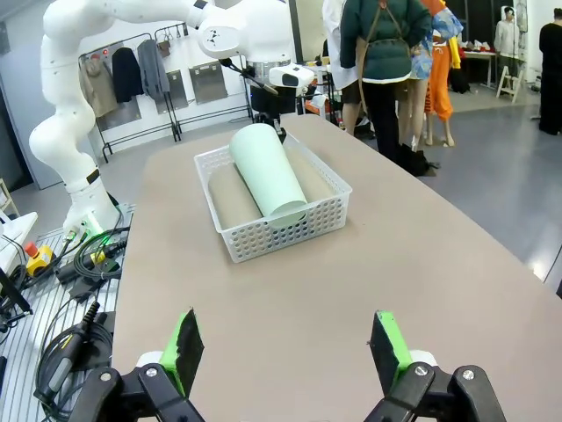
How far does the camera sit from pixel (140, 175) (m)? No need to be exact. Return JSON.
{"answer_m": 2.98}
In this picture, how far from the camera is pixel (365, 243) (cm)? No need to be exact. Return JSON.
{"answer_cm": 48}
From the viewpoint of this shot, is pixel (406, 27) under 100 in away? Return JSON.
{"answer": true}
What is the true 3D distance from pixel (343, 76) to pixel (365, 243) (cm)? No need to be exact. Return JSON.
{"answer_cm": 193}
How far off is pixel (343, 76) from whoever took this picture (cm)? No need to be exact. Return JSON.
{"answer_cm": 207}
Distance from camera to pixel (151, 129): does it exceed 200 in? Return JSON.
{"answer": false}
